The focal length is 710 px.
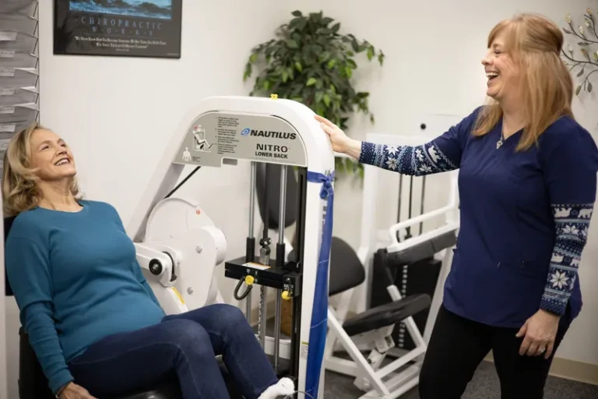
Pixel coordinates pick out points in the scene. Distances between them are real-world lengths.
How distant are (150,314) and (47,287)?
33 cm

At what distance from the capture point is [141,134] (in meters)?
3.15

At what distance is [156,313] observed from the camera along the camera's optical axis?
2.22 metres

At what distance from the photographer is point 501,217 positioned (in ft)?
5.91

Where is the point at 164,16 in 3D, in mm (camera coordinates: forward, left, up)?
(3139, 596, 811)

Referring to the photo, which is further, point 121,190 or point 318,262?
point 121,190

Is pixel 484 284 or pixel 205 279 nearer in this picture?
pixel 484 284

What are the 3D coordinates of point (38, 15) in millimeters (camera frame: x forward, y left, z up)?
(2557, 942, 663)

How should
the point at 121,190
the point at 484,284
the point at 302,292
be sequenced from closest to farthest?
1. the point at 484,284
2. the point at 302,292
3. the point at 121,190

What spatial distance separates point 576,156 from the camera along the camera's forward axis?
170 cm

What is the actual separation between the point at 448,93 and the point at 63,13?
199 cm

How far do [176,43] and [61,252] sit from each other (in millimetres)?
1470

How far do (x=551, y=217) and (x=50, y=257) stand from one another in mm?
1389

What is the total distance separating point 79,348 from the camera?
2.04 meters

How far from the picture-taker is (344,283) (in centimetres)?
323

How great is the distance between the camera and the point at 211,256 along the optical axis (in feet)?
7.91

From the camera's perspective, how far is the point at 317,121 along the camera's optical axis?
2209 mm

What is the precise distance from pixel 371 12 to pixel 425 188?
1012 millimetres

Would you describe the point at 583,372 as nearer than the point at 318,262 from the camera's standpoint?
No

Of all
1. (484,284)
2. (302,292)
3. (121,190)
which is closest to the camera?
(484,284)

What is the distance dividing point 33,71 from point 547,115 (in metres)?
1.77

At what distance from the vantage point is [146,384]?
6.57 feet

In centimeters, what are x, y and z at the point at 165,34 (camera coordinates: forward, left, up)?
(317, 60, 74)
